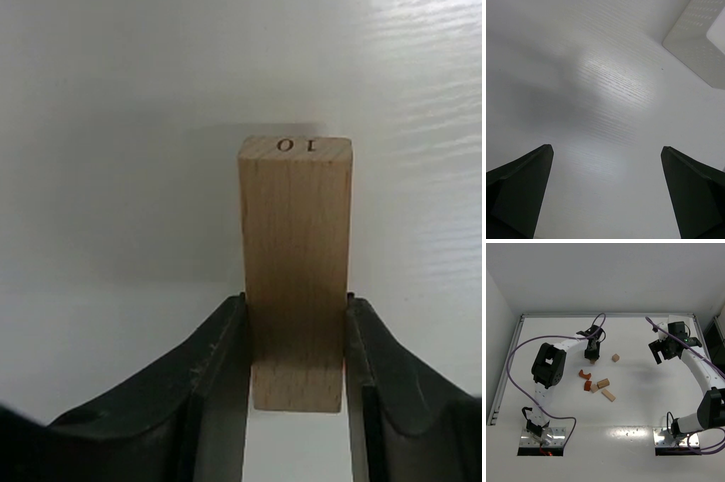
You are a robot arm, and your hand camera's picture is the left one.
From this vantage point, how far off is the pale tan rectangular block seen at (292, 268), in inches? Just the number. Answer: 5.1
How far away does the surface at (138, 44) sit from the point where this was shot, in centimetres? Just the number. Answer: 13.8
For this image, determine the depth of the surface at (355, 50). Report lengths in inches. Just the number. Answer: 5.2
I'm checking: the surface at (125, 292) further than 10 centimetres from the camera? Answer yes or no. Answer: yes
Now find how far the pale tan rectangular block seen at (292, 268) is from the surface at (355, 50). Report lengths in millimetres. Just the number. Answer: 55
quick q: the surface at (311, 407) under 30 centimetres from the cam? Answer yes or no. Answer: yes
